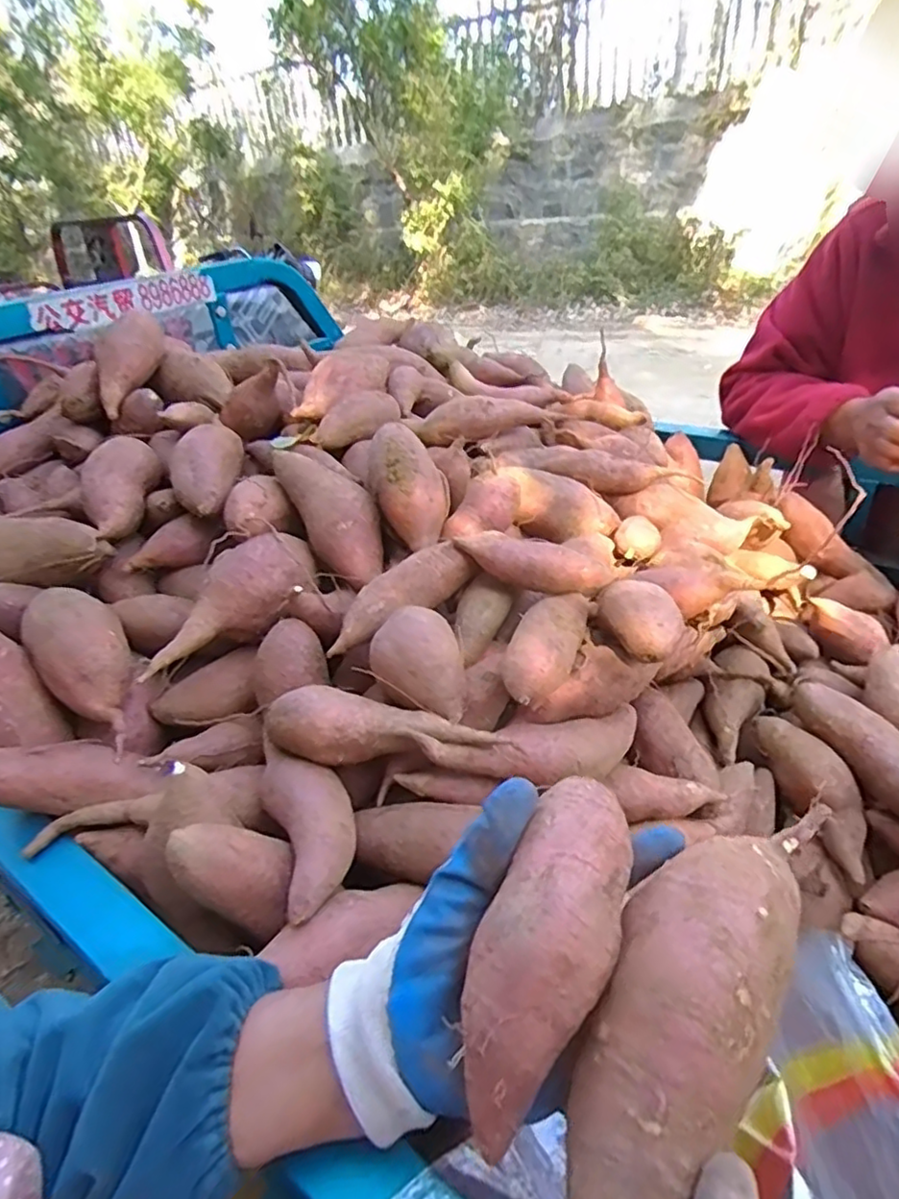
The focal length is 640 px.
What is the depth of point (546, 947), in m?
0.237
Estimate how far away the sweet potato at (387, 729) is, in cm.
44.0
